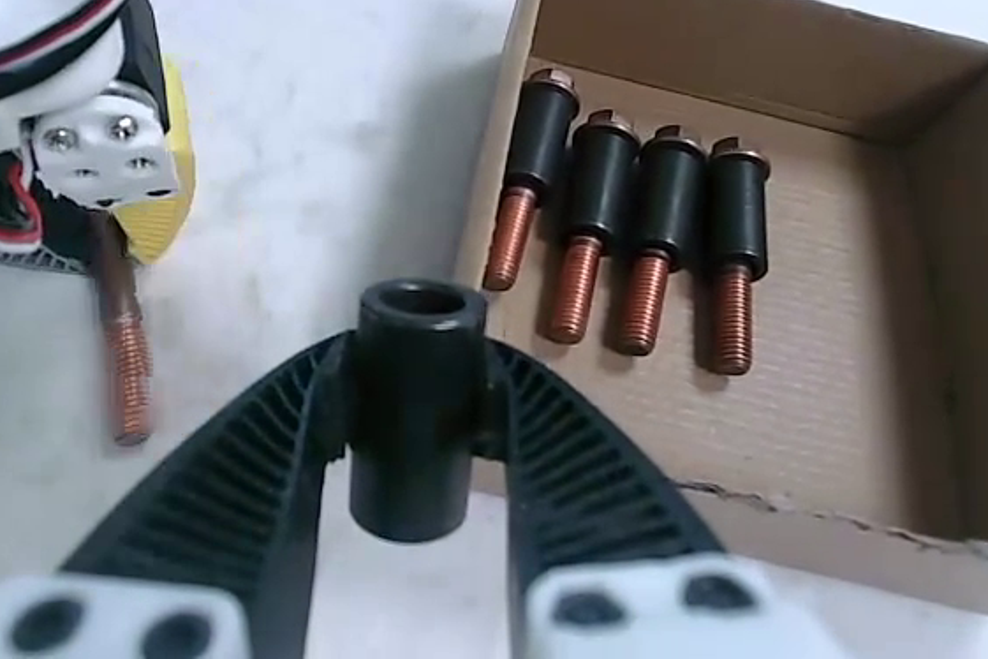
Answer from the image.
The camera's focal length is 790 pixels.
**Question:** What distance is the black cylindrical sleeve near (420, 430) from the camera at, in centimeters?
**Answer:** 12.0 cm

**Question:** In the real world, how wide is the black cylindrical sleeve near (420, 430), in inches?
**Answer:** 0.8 in

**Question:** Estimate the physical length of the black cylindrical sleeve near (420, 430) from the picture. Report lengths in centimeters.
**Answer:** 4.2 cm

